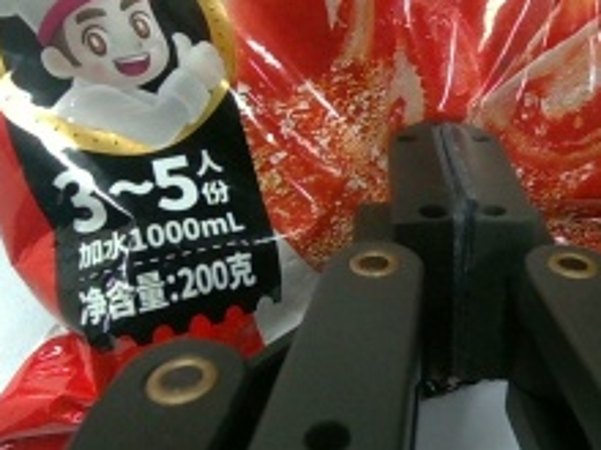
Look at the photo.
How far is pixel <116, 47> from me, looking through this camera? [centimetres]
10.3 centimeters.
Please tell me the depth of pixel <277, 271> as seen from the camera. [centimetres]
9.8 centimeters.
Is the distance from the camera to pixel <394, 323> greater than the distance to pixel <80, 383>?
No.
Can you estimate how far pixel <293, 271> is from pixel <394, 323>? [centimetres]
3.5 centimeters.
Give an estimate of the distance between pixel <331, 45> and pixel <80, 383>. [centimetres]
6.6 centimeters.
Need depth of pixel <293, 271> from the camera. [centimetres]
9.8 centimeters.
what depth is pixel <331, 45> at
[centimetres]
10.2 centimeters.
